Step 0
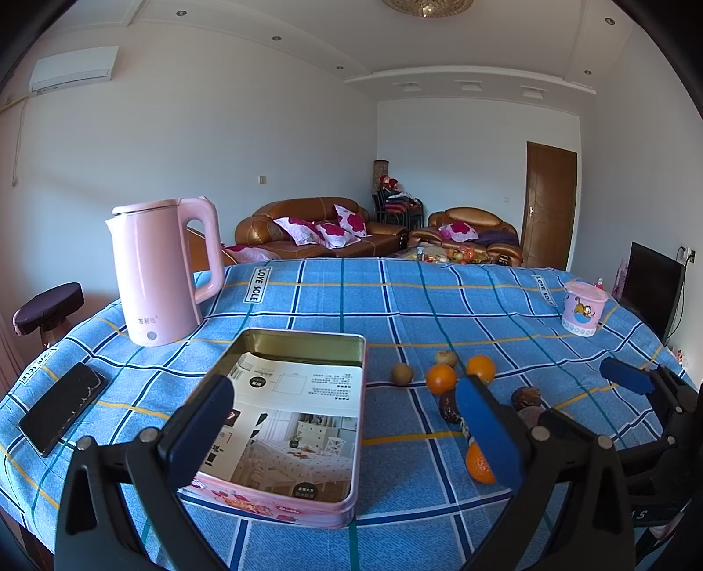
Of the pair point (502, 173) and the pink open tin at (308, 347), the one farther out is point (502, 173).
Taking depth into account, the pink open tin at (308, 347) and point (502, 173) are 4.3 metres apart.
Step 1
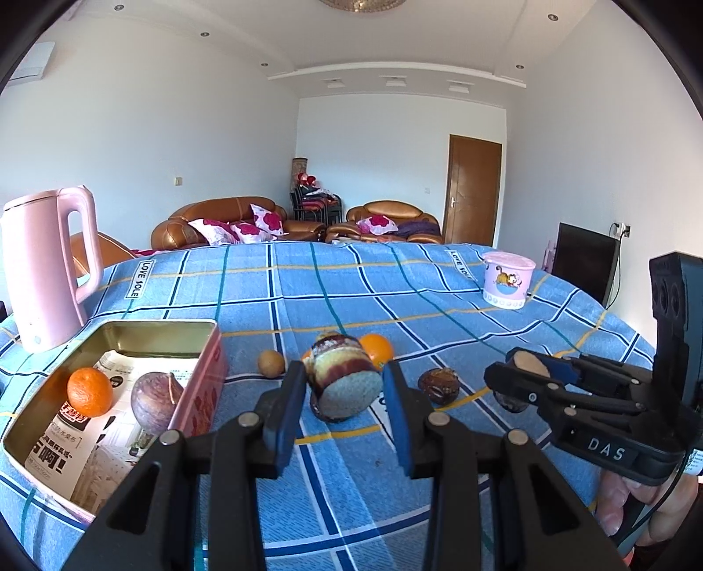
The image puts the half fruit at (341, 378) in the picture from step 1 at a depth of 0.1 metres.
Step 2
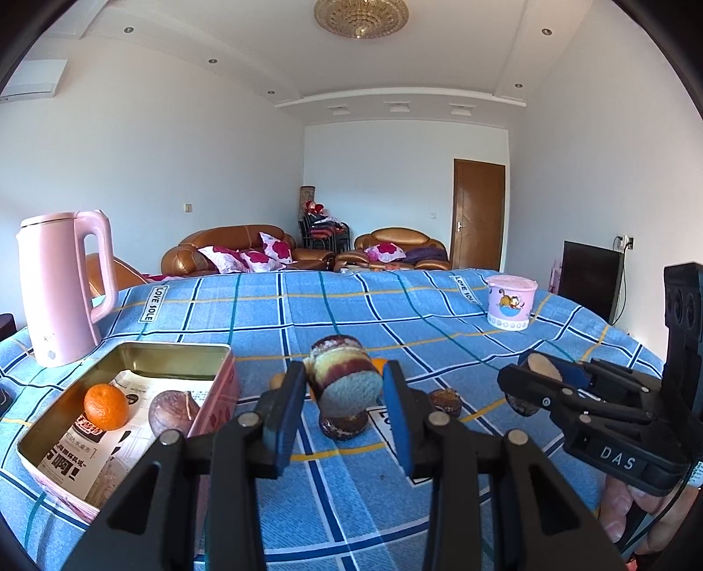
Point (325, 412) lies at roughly 0.1 metres from the camera.
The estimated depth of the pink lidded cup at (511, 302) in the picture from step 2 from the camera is 0.4 metres.
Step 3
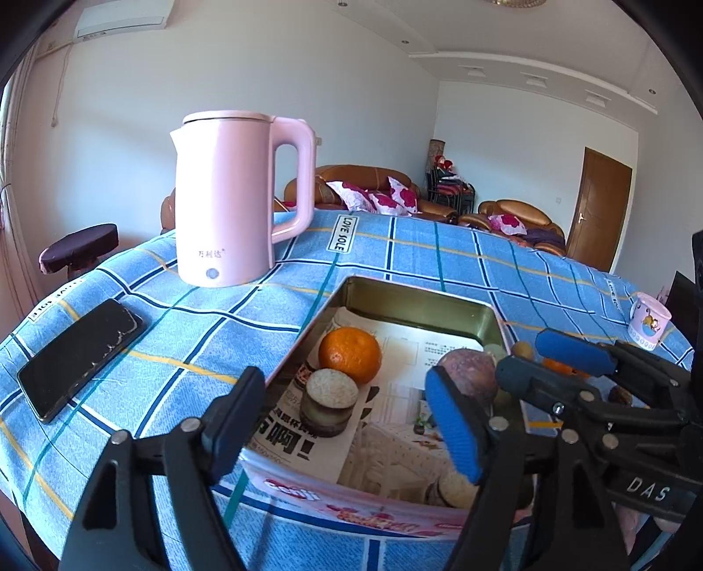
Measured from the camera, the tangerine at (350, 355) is 0.2 metres away.
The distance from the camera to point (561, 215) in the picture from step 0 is 3.0 metres.
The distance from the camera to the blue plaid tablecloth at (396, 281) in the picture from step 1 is 0.5 metres.
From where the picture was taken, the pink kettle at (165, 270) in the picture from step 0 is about 0.3 metres away.
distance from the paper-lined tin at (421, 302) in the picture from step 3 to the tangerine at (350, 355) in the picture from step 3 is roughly 0.1 metres
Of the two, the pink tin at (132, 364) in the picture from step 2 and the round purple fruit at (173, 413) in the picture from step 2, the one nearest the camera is the round purple fruit.
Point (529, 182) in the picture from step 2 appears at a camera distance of 2.8 metres.
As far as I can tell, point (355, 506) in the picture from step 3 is 0.1 metres from the camera.
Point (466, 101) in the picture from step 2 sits 2.7 metres from the camera.
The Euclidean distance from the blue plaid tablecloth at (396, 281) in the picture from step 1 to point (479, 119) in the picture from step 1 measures 4.5 metres.
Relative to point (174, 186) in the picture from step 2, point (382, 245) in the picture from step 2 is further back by 1.5 metres.
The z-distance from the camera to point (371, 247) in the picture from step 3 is 0.4 metres.
